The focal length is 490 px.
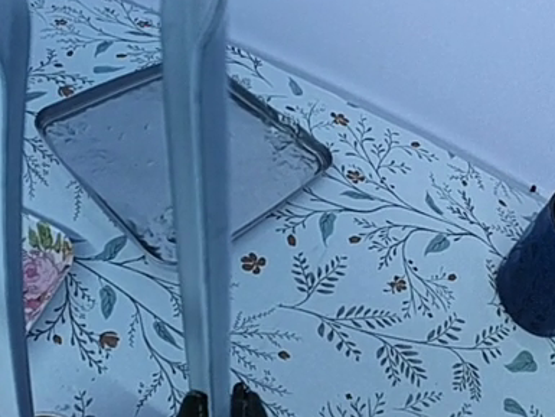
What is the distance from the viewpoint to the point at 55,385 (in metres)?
0.241

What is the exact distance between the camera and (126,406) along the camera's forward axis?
0.247 meters

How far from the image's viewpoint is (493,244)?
40.3cm

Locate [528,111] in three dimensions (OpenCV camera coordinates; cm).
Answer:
(25.6, -9.1, 44.9)

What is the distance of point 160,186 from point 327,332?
0.158 metres

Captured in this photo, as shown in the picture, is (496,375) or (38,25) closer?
(496,375)

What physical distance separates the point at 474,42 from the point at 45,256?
1.354 feet

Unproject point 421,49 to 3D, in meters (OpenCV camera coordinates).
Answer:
(0.146, -0.153, 0.458)

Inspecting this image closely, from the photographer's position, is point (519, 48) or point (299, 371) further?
point (519, 48)

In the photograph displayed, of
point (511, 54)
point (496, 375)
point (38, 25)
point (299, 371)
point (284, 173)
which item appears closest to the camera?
point (299, 371)

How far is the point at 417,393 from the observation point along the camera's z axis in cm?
29.6

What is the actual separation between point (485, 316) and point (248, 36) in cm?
37.6

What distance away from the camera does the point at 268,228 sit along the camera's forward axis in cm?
35.4

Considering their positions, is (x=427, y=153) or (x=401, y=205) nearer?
(x=401, y=205)

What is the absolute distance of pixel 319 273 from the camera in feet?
1.115

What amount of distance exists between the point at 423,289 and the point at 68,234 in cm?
25.4

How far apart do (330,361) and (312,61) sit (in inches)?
13.14

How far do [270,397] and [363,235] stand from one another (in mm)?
150

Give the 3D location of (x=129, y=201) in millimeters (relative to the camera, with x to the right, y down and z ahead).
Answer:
(-104, -4, 335)

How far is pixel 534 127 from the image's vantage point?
455 mm

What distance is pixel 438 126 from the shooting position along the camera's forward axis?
0.501m

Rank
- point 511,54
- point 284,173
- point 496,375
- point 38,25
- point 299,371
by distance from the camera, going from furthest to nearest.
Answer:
point 38,25
point 511,54
point 284,173
point 496,375
point 299,371

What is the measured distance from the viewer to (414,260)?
369 millimetres
